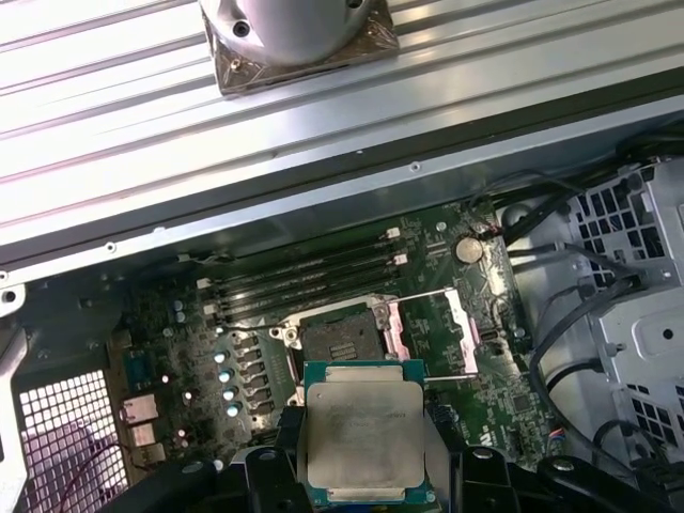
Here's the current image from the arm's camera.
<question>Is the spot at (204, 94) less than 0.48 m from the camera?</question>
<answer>Yes.</answer>
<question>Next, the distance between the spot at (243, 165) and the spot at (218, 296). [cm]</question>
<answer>11.8</answer>
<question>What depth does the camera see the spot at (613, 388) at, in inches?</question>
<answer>13.1</answer>
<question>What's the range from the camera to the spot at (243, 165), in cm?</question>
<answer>36.3</answer>
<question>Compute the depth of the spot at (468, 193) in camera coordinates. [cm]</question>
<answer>31.8</answer>
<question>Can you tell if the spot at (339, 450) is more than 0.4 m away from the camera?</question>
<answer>No.</answer>
